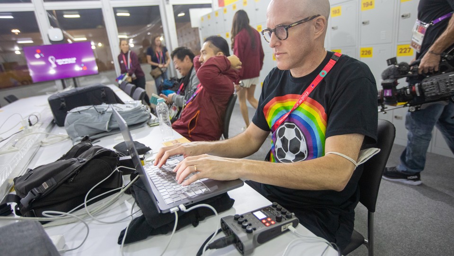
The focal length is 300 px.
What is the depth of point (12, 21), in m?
4.824
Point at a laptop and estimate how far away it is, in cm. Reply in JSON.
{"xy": [168, 181], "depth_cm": 93.1}
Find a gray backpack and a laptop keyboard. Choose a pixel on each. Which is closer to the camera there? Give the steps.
Gray backpack: pixel (103, 119), depth ≈ 169.5 cm
Laptop keyboard: pixel (171, 183), depth ≈ 91.5 cm
Compare the depths: 91.5 < 169.5
Answer: laptop keyboard
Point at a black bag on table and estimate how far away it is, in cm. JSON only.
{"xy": [66, 180], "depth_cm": 96.9}
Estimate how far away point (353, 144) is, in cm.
90.3
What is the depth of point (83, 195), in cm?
99.4
